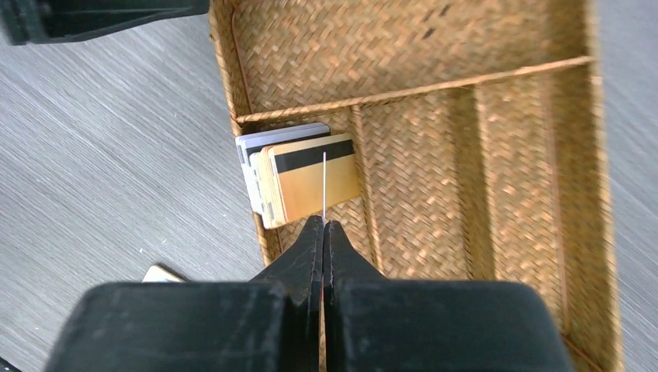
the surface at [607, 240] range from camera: 25 centimetres
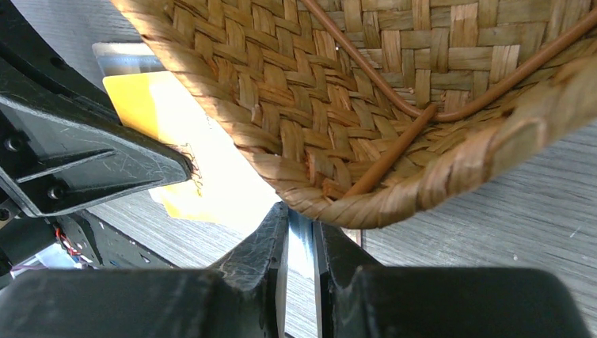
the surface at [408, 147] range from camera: 8 centimetres
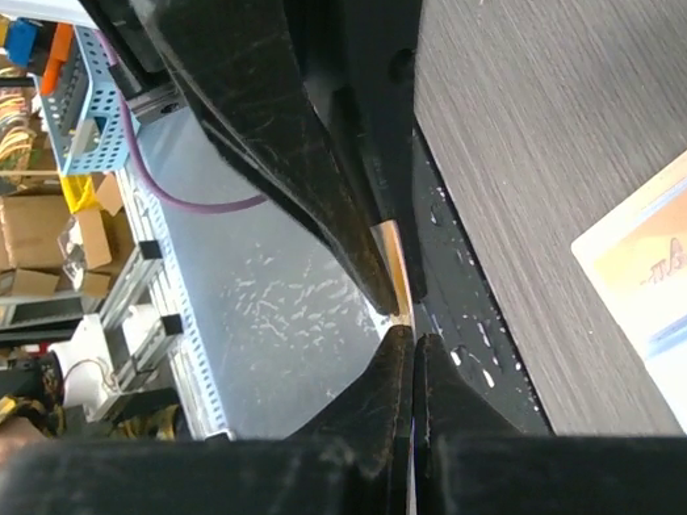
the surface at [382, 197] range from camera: 15 centimetres
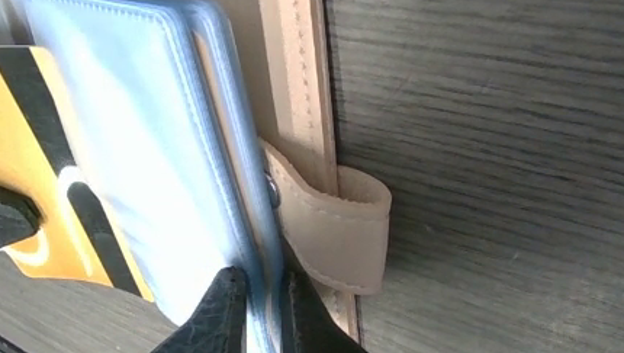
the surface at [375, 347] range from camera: 15 centimetres
